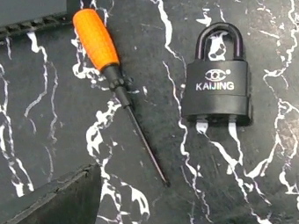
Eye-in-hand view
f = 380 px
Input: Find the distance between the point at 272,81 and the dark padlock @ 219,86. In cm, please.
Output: About 4.9 cm, straight-line.
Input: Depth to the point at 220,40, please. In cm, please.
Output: Roughly 33.9 cm.
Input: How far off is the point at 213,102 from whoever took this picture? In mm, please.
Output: That's 300 mm.
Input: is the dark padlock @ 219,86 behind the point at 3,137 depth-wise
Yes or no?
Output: no
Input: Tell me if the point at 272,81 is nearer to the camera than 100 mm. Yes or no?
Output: no
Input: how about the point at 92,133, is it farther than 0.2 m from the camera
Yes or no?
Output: yes
